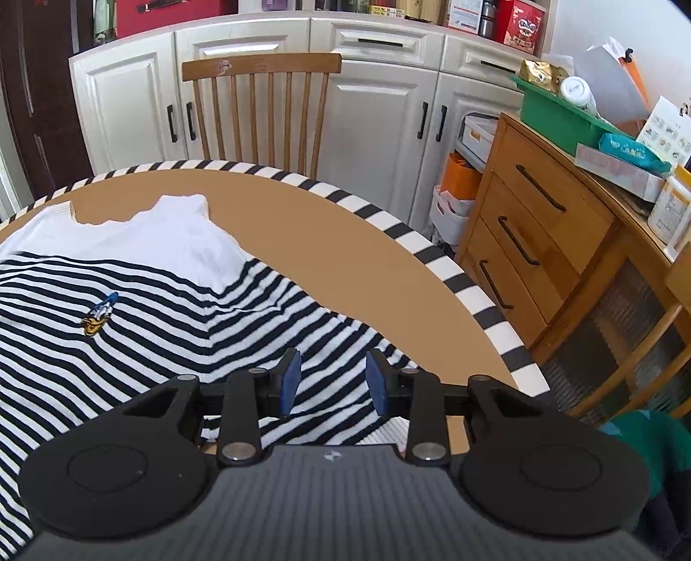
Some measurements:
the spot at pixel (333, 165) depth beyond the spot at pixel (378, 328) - 85.1 centimetres
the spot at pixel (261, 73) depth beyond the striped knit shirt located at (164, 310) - 53.4 centimetres
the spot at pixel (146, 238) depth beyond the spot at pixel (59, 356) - 10.6 centimetres
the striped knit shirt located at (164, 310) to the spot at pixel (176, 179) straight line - 25.2 centimetres
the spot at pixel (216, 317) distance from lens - 23.7 centimetres
